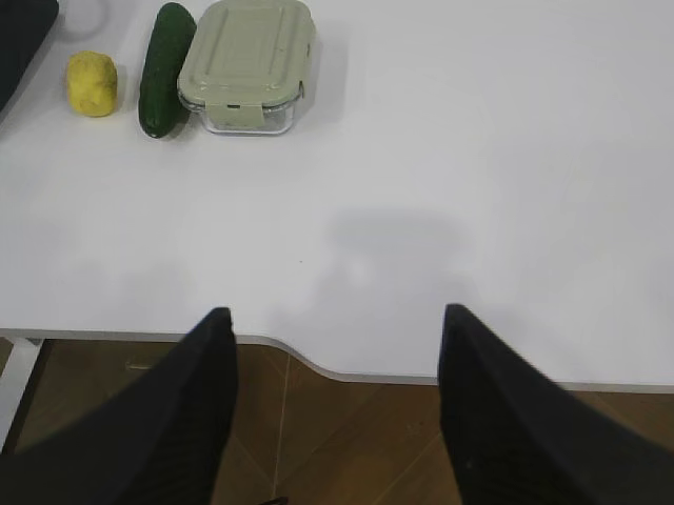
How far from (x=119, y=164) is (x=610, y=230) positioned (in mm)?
402

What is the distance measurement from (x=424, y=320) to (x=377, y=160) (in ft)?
0.490

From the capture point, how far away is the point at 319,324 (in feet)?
1.178

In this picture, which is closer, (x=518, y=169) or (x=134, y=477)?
(x=134, y=477)

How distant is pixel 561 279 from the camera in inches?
14.74

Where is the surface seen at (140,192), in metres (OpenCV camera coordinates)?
(-0.165, -0.034, 0.430)

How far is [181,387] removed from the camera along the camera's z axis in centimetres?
8.6

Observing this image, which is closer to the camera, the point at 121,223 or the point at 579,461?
the point at 579,461

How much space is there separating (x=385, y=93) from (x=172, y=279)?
256 mm

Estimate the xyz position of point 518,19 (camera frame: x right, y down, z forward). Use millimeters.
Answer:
(186, -223, 542)

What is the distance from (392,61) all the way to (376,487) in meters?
0.935

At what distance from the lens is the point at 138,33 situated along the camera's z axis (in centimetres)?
54.3

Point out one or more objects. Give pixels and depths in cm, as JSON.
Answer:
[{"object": "lunch box", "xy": [250, 63], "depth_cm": 43.2}, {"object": "lemon", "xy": [91, 83], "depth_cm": 45.6}]

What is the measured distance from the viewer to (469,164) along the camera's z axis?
0.436 meters

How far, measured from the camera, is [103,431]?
73 millimetres

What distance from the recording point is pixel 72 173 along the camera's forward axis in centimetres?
44.2

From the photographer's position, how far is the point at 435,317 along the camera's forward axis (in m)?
0.361

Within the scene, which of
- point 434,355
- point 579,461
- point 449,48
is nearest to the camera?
point 579,461
